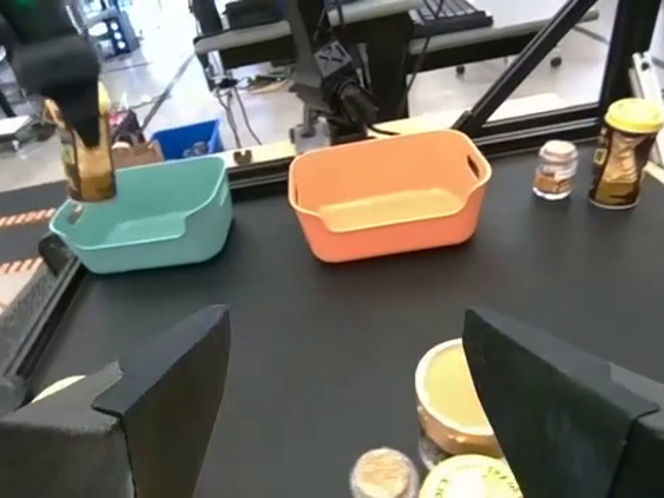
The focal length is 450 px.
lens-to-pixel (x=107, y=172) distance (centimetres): 46
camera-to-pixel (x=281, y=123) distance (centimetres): 298
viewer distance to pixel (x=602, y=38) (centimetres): 337
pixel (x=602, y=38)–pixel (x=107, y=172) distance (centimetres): 393
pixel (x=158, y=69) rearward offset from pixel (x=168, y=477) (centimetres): 402
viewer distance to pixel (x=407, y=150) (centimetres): 56
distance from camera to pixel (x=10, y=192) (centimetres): 289
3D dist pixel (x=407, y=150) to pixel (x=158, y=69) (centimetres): 422
